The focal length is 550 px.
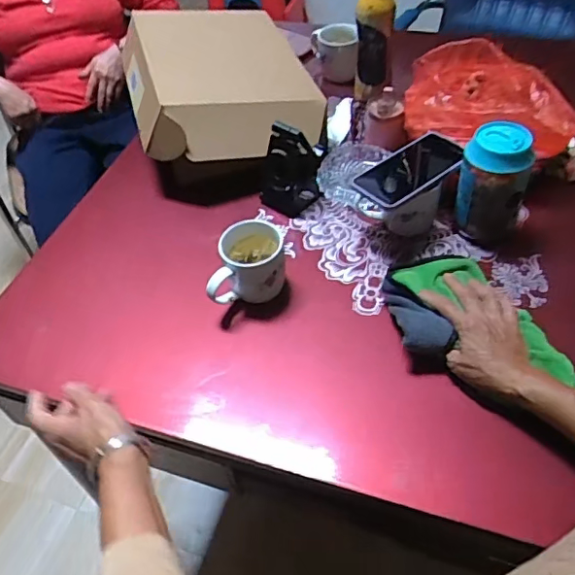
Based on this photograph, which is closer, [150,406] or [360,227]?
[150,406]

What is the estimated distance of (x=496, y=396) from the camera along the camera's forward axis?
0.578m

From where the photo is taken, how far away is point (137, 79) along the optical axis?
913 millimetres

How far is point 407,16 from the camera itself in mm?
1434

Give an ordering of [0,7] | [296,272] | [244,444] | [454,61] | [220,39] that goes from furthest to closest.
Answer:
1. [0,7]
2. [220,39]
3. [454,61]
4. [296,272]
5. [244,444]

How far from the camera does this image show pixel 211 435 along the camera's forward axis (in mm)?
601

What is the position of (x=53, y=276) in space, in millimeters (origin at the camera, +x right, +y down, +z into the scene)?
(-314, -15, 742)

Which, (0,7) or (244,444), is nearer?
(244,444)

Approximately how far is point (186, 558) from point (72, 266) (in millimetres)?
863

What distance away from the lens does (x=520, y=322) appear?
0.631 meters

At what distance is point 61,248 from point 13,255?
1.430 m

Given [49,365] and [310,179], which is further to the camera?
[310,179]

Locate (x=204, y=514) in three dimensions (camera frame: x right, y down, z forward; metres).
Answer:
(-0.197, 0.537, 1.308)

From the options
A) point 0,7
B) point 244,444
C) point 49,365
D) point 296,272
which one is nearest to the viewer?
point 244,444

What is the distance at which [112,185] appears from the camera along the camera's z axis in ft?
2.861

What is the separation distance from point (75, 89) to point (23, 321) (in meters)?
0.848

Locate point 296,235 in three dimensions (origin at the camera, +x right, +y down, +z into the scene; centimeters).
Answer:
(1.3, -7.5, 79.5)

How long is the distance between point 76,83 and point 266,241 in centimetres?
91.8

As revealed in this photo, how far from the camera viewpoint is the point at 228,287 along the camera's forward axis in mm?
695

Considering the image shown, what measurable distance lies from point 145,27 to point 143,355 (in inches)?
25.33

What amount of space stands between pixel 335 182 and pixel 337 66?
30.7 cm

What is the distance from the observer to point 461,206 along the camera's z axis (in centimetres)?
73.0

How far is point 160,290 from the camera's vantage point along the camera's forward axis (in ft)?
2.387
